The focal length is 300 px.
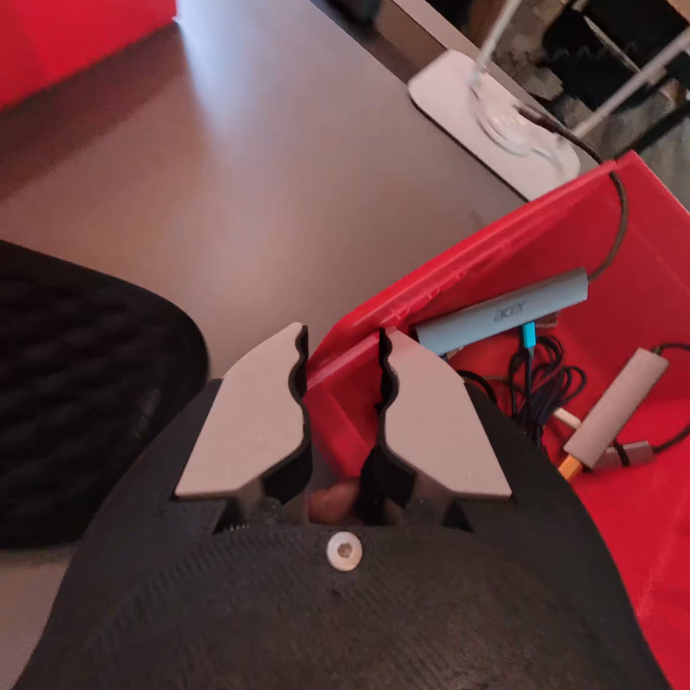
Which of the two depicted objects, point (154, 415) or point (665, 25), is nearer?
point (154, 415)

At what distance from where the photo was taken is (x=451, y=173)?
1.022 ft

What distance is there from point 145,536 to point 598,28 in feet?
6.62

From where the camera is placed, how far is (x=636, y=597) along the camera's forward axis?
14.8 cm

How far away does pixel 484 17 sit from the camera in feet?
6.07

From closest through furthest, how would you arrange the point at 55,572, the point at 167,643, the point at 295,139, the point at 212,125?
the point at 167,643
the point at 55,572
the point at 212,125
the point at 295,139

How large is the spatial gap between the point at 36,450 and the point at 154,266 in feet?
0.36

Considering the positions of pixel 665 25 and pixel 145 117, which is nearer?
pixel 145 117

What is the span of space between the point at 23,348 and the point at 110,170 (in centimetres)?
13.1

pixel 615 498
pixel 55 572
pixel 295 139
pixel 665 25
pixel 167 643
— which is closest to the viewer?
pixel 167 643

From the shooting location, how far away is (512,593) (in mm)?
45

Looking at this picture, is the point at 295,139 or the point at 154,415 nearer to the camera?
the point at 154,415

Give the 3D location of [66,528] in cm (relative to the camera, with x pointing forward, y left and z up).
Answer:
(12.3, 11.6, -7.6)

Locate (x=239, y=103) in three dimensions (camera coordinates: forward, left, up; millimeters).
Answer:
(250, 88, 203)

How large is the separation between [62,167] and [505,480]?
0.928ft

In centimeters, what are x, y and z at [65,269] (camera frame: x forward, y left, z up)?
(15.2, 14.3, 3.9)

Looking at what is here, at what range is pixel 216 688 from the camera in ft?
0.12

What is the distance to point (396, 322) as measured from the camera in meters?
0.14

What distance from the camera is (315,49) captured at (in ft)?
1.00

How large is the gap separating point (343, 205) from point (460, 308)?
14.2cm

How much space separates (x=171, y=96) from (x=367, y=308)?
255 millimetres

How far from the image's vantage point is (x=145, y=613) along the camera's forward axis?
0.04 m

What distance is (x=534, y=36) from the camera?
2341mm
